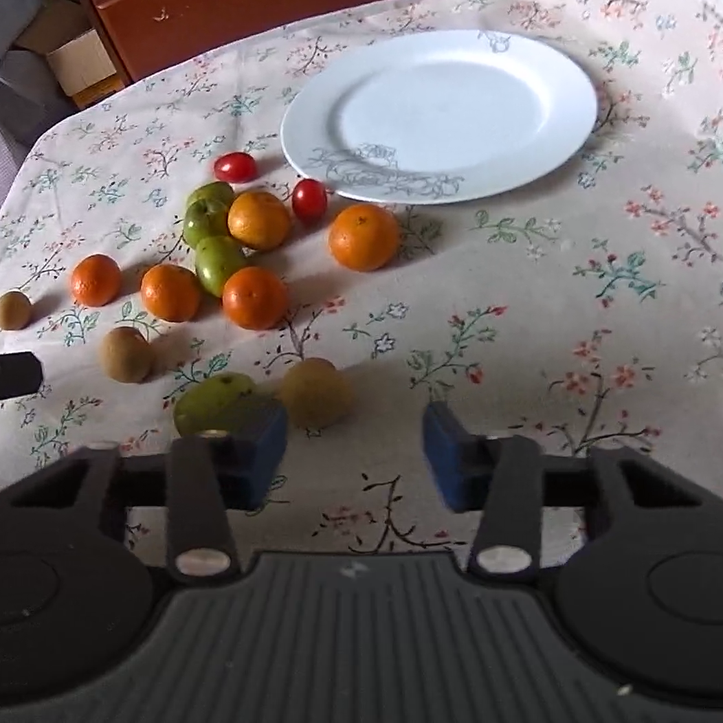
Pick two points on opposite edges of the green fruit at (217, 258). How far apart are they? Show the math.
Physical size ≈ 2.8 cm
Endpoints: (199, 280), (235, 239)
Apparent size = sqrt((235 - 199)^2 + (280 - 239)^2) = 55 px
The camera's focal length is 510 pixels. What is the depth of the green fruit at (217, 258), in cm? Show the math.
Depth = focal length * physical size / apparent size = 510 * 2.8 / 55 = 26.0 cm
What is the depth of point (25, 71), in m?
0.53
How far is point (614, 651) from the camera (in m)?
0.04
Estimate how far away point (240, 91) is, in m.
0.41
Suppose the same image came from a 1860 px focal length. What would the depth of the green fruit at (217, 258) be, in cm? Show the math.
Depth = focal length * physical size / apparent size = 1860 * 2.8 / 55 = 94.7 cm
